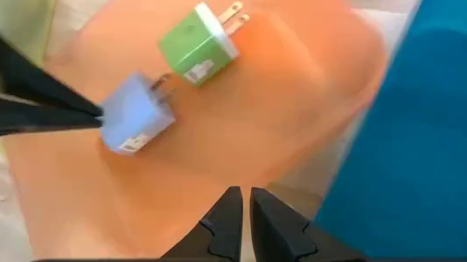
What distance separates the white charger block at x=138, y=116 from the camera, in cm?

18.8 cm

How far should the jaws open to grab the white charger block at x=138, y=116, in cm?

4.8 cm

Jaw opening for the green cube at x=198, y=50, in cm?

3.8 cm

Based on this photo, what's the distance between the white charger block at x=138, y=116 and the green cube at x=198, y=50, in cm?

5.8 cm

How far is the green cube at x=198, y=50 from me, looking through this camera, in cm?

17.3 cm

